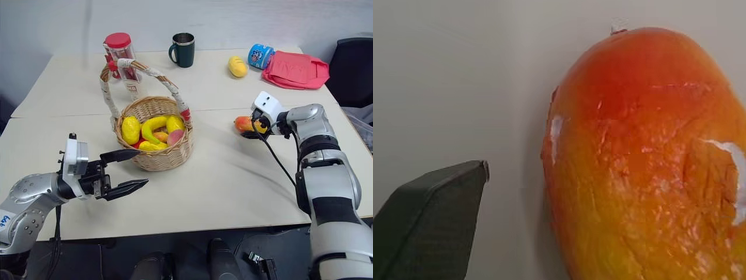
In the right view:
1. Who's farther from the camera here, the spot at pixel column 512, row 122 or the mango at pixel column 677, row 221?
The spot at pixel column 512, row 122 is further away.
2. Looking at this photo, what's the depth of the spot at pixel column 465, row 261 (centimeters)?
Roughly 8.8 cm.
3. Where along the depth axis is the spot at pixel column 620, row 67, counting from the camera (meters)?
Approximately 0.089 m.
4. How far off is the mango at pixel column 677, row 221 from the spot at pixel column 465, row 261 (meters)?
Close to 0.043 m.
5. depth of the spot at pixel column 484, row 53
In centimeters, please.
Approximately 14.4 cm.
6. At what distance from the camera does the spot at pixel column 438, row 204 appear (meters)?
About 0.075 m.
